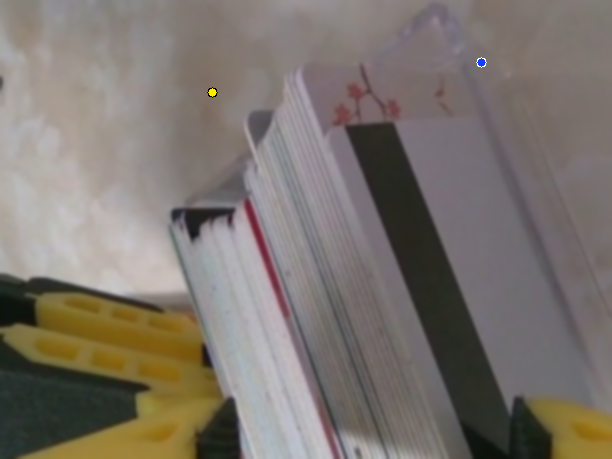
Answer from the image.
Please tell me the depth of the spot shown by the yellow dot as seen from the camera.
Roughly 23.0 cm from the viewpoint.
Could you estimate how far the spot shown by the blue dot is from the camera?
The depth is 15.9 cm.
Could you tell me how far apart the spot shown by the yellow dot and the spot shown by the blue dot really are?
Roughly 10.4 cm in a straight line.
